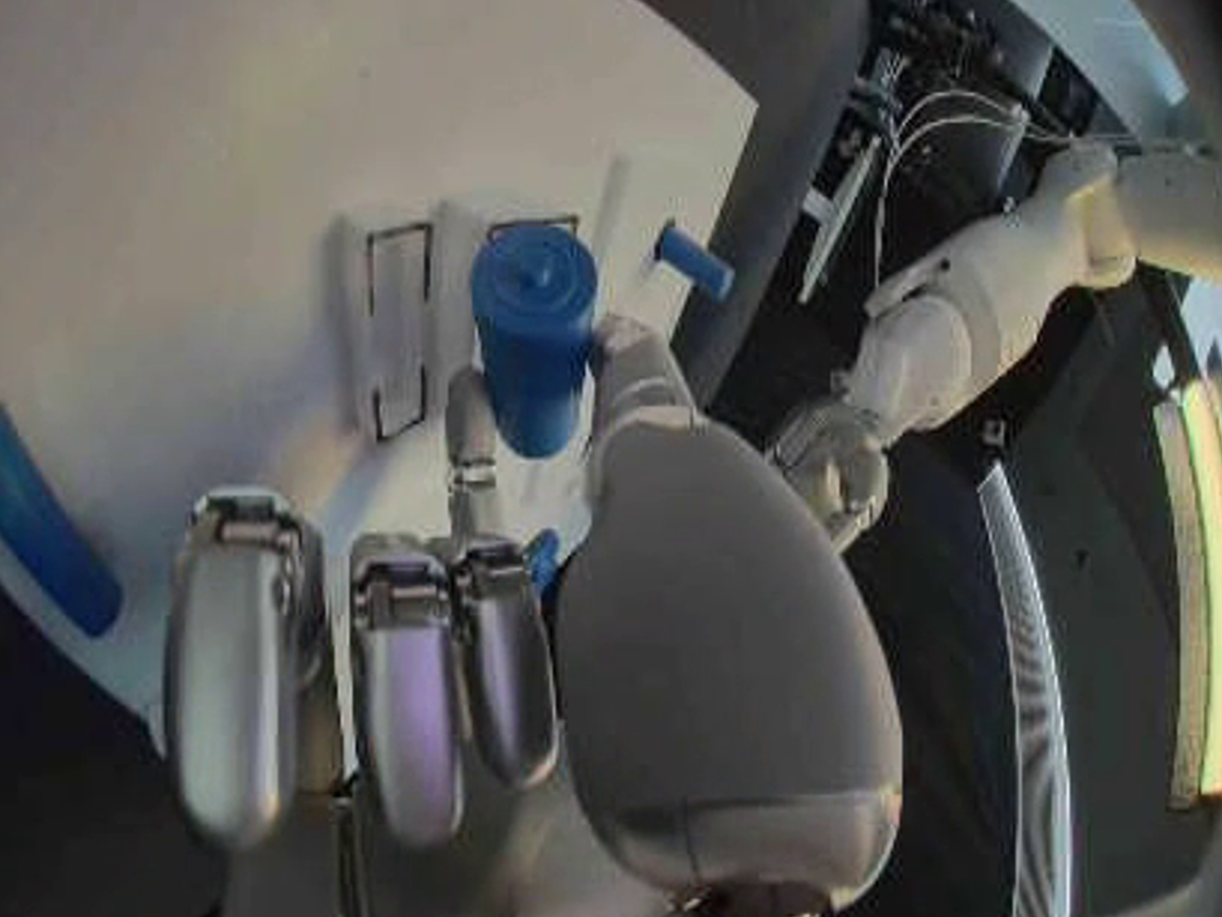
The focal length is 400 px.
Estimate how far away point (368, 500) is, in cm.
13.9
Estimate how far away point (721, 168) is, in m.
0.222
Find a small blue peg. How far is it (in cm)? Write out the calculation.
Position in the image: (694, 258)
Opposite edges: (661, 237), (730, 289)
Size in the image = √((730 − 661)² + (289 − 237)²) = 86 px
Real size ≈ 4.3 cm
Depth = focal length × real size / size in the image = 400 × 4.3 / 86 = 20.0 cm
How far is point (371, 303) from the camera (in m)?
0.098
